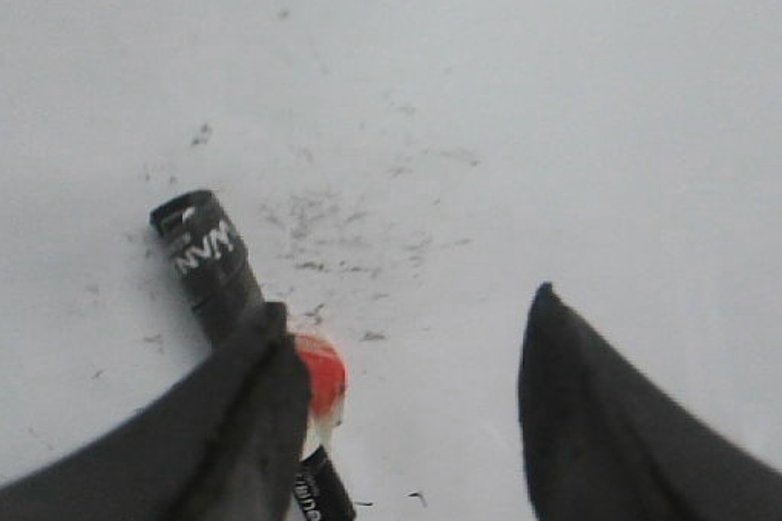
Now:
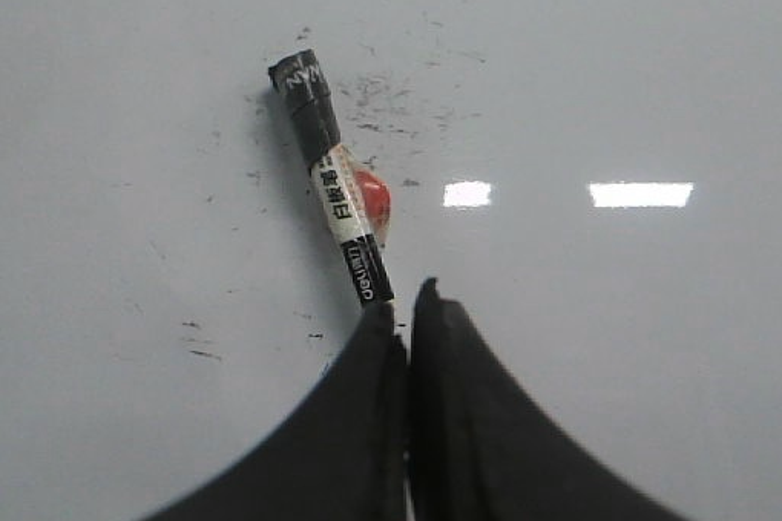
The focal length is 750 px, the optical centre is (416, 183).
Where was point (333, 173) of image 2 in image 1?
hidden
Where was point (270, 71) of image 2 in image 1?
[154, 218]
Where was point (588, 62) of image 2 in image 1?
[628, 158]
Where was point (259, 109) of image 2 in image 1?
[149, 251]
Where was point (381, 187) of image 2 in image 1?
[332, 358]
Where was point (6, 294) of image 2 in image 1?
out of view
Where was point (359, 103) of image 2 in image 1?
[295, 234]
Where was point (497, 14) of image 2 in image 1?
[495, 92]
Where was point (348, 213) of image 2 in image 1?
hidden
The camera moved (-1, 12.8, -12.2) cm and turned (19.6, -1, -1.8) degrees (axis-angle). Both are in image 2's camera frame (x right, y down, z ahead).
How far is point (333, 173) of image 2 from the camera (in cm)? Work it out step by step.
Same point in image 1: hidden, so can't triangulate
Depth by eye: about 30.7 cm
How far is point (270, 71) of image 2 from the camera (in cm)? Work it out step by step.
Same point in image 1: (154, 218)
Lens distortion: small
Corrected for the turn = (154, 218) rotated by (-19.6, 1, 1.8) degrees = (144, 480)
Disparity in y = 480 - 71 = 409 px
Pixels from centre = 480 - 183 = 297 px
Depth = (focal length * move down - pixels from centre * move ahead) / disparity = (750 * 12.8 - 297 * (-12.2)) / 409 = (9600 - (-3623.4)) / 409 = 13223.4 / 409 = 32.3 cm
